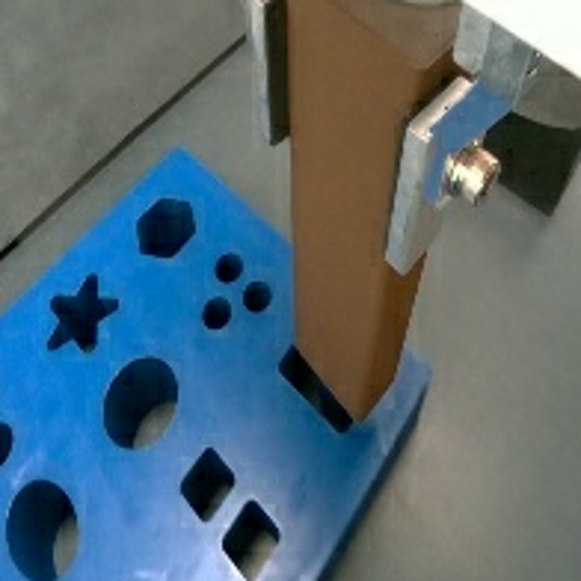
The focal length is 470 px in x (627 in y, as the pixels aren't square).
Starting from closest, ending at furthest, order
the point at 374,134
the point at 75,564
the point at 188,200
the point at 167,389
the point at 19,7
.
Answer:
the point at 374,134 → the point at 75,564 → the point at 167,389 → the point at 188,200 → the point at 19,7

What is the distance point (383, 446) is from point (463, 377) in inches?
3.81

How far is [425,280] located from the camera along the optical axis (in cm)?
35.2

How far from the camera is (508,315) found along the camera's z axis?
1.098ft

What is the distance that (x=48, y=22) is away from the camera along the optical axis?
1.302 ft

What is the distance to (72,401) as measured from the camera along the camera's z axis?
0.907 ft

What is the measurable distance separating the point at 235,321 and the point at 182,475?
0.245 ft

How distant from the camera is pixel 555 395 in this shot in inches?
12.05

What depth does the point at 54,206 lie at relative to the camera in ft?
1.344

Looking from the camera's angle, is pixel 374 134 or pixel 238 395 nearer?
pixel 374 134

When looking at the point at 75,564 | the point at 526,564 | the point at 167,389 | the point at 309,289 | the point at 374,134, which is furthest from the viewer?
the point at 167,389

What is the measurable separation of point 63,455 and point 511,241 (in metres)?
0.332

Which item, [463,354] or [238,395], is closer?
[238,395]

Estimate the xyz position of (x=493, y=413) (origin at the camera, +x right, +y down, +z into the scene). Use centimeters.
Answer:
(13.6, 6.2, 30.5)

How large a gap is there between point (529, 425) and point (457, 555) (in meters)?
0.082

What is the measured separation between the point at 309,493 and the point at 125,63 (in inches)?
13.45

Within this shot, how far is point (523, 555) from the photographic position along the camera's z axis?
0.268 metres

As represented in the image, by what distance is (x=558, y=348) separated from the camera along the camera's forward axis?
32.0 cm

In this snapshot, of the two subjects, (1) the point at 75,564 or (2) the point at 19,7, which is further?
(2) the point at 19,7

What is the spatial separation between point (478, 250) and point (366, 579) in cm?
20.4

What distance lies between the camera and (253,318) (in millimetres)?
291

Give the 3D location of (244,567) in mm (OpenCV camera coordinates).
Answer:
(-27, 122, 278)

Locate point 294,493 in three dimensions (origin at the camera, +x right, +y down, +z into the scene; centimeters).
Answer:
(0.3, 7.9, 24.5)
